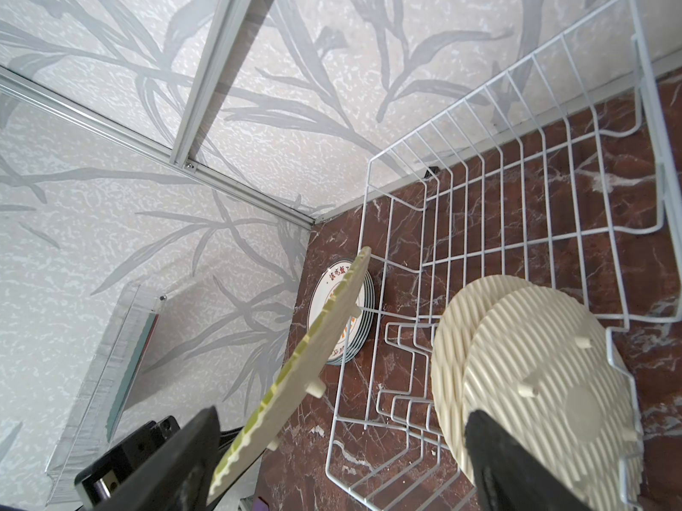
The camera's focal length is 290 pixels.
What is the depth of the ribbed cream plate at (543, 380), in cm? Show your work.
True span ≈ 14.7 cm
Opposite edges: (478, 327), (638, 443)
Span in the image = √((638 - 478)² + (443 - 327)²) = 198 px
Depth = focal length × true span / span in the image = 290 × 14.7 / 198 = 21.5 cm
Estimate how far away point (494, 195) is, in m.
0.42
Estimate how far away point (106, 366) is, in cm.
58.6
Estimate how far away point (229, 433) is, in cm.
25.3
